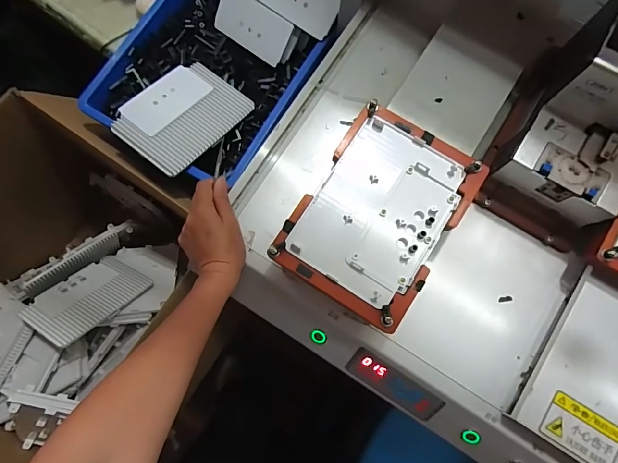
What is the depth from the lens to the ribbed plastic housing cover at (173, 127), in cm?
60.6
